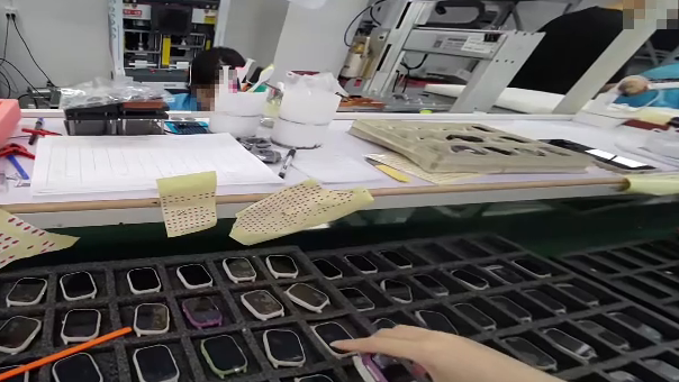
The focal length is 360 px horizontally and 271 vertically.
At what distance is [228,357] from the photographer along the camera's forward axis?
34.9 centimetres

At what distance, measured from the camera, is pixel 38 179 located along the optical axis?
0.312 metres

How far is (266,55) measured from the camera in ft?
10.631

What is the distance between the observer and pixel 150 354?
0.314 metres

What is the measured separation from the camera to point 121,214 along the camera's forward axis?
35.5 cm

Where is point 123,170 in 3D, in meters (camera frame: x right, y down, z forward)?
(-0.251, -0.036, 0.385)

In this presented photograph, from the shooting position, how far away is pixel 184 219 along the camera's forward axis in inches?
15.54

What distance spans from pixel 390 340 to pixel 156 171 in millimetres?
332

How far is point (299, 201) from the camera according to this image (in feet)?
1.556

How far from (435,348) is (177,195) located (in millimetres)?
282

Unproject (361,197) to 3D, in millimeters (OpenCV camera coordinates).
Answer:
(22, 11, 507)

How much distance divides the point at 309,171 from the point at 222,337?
30.6 centimetres

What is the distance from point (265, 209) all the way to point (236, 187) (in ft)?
0.171

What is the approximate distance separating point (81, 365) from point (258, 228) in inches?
11.41

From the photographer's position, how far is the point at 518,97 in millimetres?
1476

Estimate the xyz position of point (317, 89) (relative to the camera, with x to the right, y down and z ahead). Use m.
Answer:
(-0.034, -0.205, 0.589)

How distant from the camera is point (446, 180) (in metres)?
0.637
